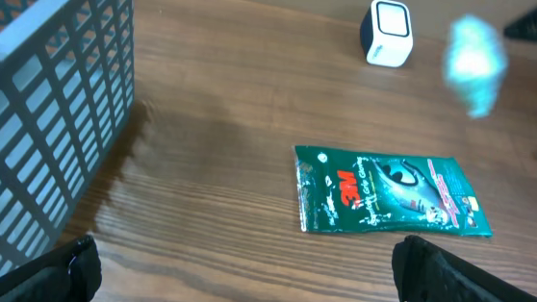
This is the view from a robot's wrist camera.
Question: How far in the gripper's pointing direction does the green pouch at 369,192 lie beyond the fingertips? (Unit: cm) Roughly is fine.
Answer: Along the gripper's pointing direction, the green pouch at 369,192 lies ahead of the fingertips by 31 centimeters.

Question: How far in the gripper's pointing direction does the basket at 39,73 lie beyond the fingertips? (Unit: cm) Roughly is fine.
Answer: Along the gripper's pointing direction, the basket at 39,73 lies ahead of the fingertips by 15 centimeters.

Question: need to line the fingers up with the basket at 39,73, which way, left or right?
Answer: Relative to the gripper, the basket at 39,73 is on the left.

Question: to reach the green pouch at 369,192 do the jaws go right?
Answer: yes

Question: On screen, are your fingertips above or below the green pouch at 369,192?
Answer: The fingertips appear below the green pouch at 369,192 in the photo.

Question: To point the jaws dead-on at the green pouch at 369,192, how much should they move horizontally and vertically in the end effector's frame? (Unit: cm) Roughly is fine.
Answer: To center the green pouch at 369,192 on the tool axis, the gripper moves 18 centimeters right and 20 centimeters down.

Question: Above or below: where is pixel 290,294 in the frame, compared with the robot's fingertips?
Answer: Pixel 290,294 appears below the robot's fingertips in the frame.

